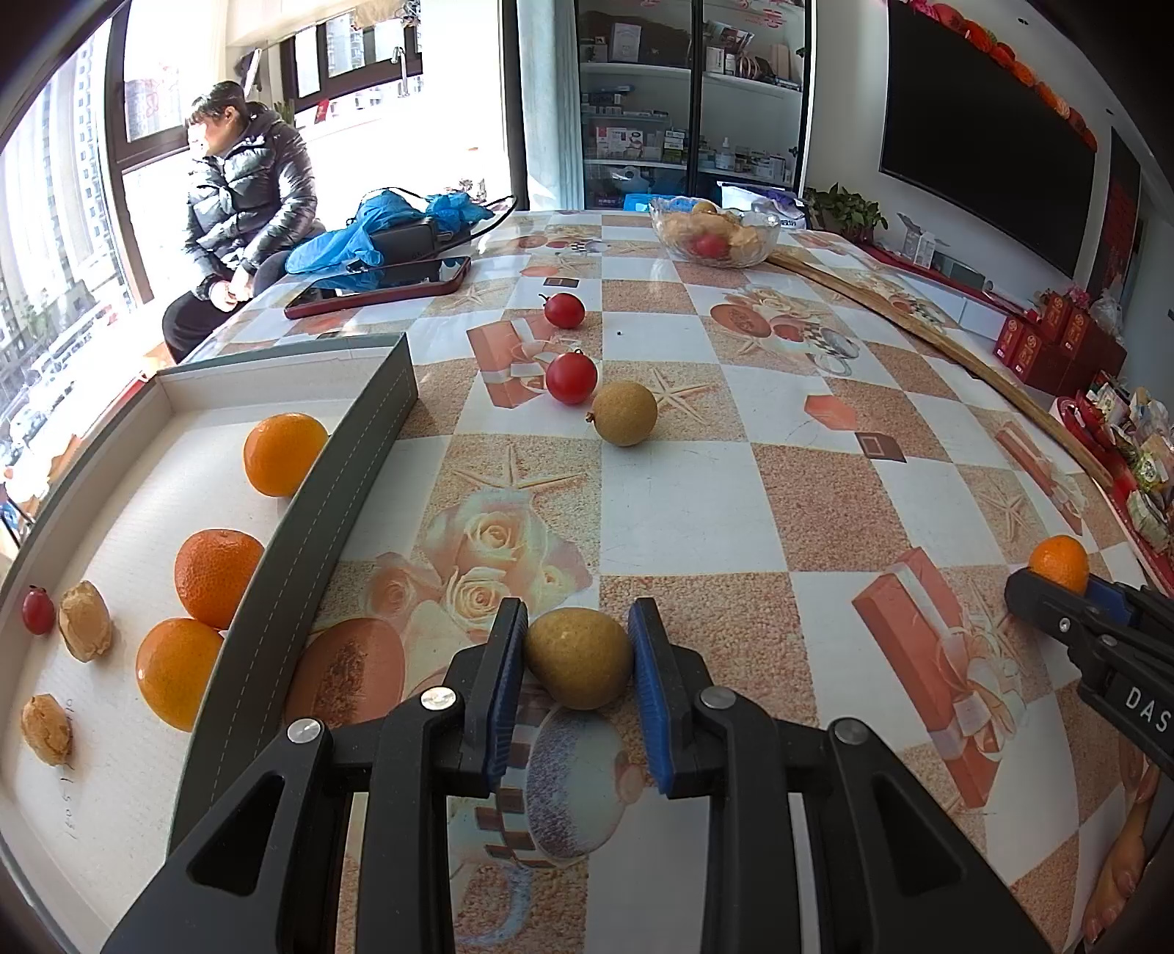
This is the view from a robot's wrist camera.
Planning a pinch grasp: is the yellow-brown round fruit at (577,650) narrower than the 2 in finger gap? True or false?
true
